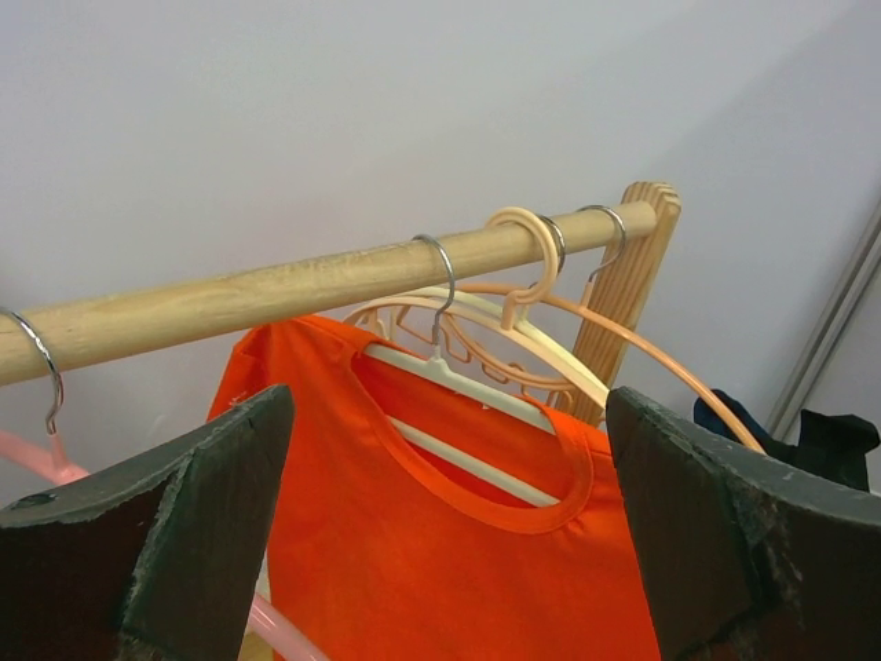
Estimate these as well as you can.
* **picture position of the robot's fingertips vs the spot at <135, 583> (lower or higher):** higher
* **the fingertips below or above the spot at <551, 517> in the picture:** above
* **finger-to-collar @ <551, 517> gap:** 20 centimetres
